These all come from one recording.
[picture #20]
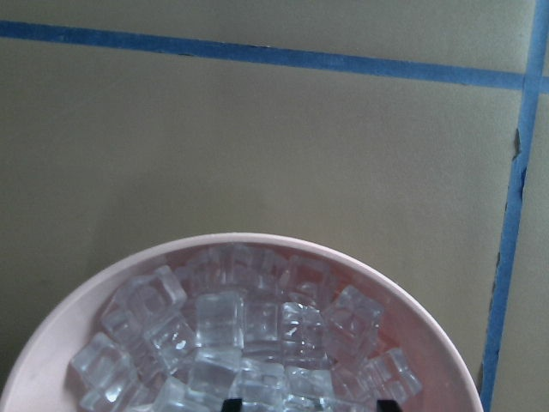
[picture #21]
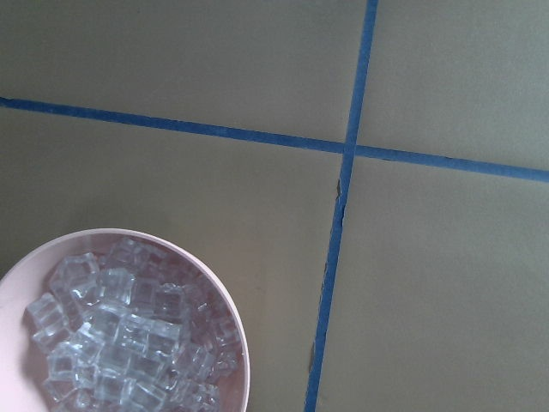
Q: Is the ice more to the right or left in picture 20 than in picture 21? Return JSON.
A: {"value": "right"}
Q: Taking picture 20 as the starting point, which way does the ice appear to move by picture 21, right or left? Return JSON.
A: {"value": "left"}
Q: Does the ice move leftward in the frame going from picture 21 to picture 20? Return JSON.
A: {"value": "no"}
